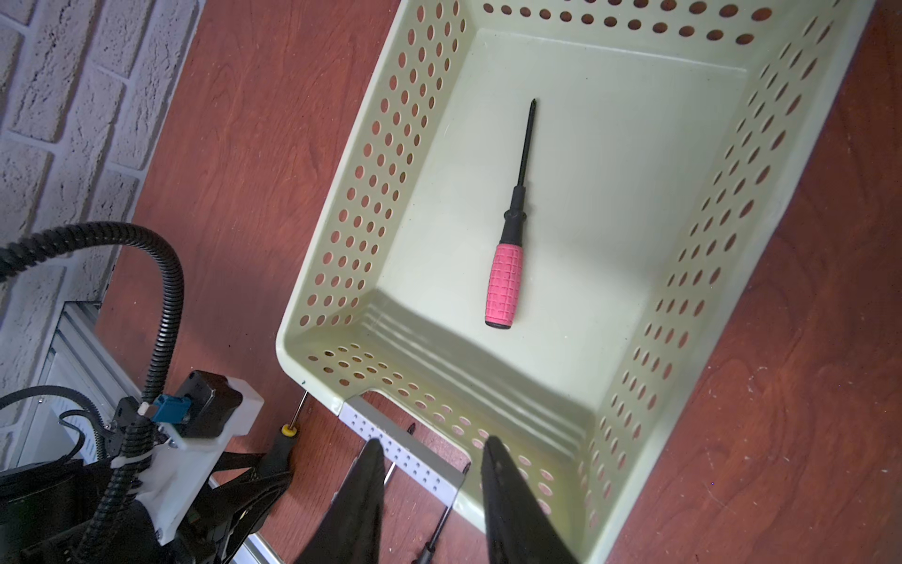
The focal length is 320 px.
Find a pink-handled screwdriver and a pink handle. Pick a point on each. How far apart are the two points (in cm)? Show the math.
Pink-handled screwdriver: pixel (502, 298), depth ≈ 22.5 cm
Pink handle: pixel (509, 253), depth ≈ 22.6 cm
Difference in the image plane ≈ 3.0 cm
Depth difference = 22.6 - 22.5 = 0.1 cm
Straight-line distance = sqrt(difference in the image plane^2 + depth difference^2) = sqrt(3.0^2 + 0.1^2) = 3.0 cm
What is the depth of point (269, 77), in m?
0.352
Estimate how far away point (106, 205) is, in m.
0.492
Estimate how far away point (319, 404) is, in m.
0.296
